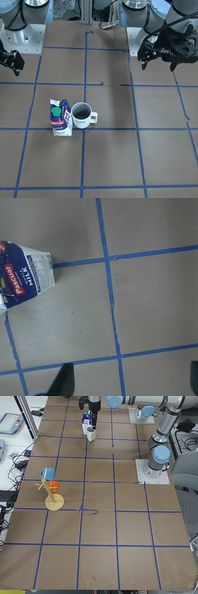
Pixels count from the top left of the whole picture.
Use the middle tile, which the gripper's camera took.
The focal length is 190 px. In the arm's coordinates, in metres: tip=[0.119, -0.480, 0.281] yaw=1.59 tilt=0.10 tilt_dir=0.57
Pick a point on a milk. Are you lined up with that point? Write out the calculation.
Milk: pixel (19, 274)
Where the gripper would land: (116, 301)
Error right in the picture ≈ -0.148 m
Error up in the picture ≈ 0.073 m
Picture right, in the arm's axes = (cos(yaw), sin(yaw)) = (cos(1.59), sin(1.59)) = (-0.019, 1.000)
Picture up, in the arm's axes = (-sin(yaw), cos(yaw)) = (-1.000, -0.019)
Move = error right × picture right + error up × picture up = -0.148 × (-0.019, 1.000) + 0.073 × (-1.000, -0.019) = (-0.070, -0.149) m
New position = tip + move = (0.119, -0.480) + (-0.070, -0.149) = (0.049, -0.629) m
Length of the move = √((-0.070)² + (-0.149)²) = 0.165 m
Lined up (within 0.02 m)? 0.165 ≥ 0.02, so no
